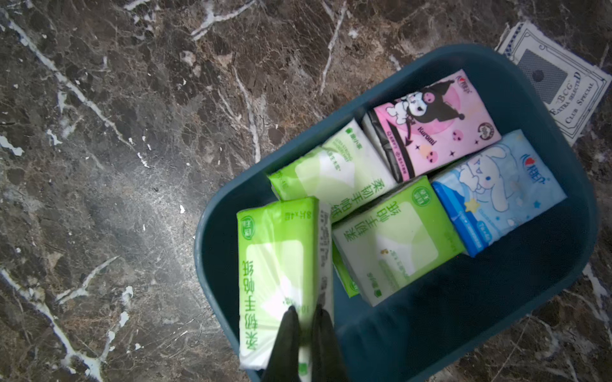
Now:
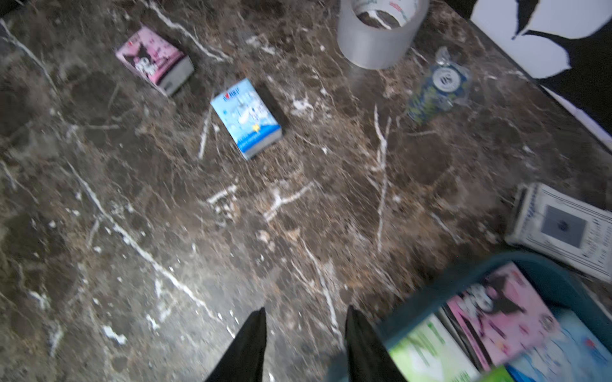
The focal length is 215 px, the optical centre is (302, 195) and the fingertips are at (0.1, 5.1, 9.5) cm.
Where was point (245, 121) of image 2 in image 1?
out of view
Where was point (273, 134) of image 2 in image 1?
out of view
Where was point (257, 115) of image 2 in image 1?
out of view
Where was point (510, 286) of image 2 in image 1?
[453, 91]
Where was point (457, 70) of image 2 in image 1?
out of view
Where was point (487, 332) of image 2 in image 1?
[414, 138]
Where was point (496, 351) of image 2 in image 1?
[420, 159]
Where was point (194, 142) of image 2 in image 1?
out of view
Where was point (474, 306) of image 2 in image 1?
[404, 111]
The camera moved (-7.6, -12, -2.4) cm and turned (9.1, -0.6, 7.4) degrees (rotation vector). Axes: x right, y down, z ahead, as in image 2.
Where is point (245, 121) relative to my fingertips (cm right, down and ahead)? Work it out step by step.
Match in image 1: out of view, so can't triangulate
Depth by eye ≈ 24.7 cm
Right of the camera ≈ -6.6 cm
Down from the camera ≈ -8.0 cm
Offset = (right, down, depth) - fingertips = (-6.6, -8.0, 24.7) - (0.1, 5.1, 9.5) = (-6.7, -13.1, 15.2) cm
Between the fingers? no
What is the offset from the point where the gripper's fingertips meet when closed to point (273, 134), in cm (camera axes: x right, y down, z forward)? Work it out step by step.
Match in image 1: out of view, so can't triangulate
Depth by eye ≈ 25.4 cm
Right of the camera ≈ -3.5 cm
Down from the camera ≈ -6.8 cm
Offset = (right, down, depth) - fingertips = (-3.5, -6.8, 25.4) - (0.1, 5.1, 9.5) = (-3.6, -11.9, 15.9) cm
Between the fingers? no
